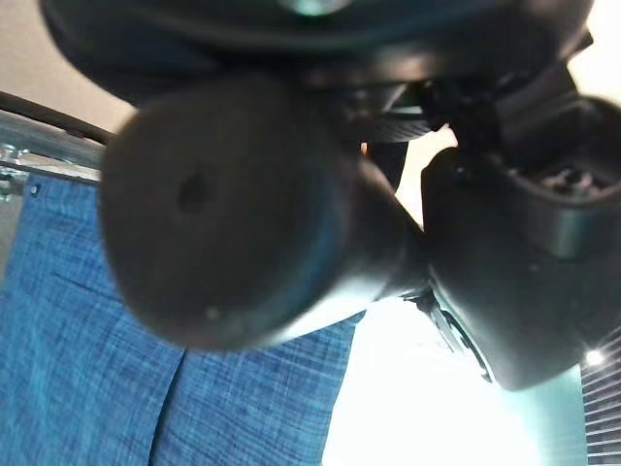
What's the depth to the spot at (345, 97)?
A. 3.1 centimetres B. 5.5 centimetres
Answer: B
In this image, which is closer: the spot at (539, 283) or the spot at (102, 24)?
A. the spot at (539, 283) B. the spot at (102, 24)
Answer: B
For this image, determine the depth of the spot at (475, 240).
A. 19.1 centimetres B. 11.6 centimetres C. 7.0 centimetres
Answer: C
How much distance lies between the spot at (102, 24) and the spot at (371, 84), point to point?
A. 0.9 centimetres B. 1.9 centimetres C. 4.1 centimetres D. 0.4 centimetres
Answer: C
Now determine: the spot at (371, 84) or the spot at (503, 353), which is farther from the camera?
A. the spot at (503, 353) B. the spot at (371, 84)
Answer: A
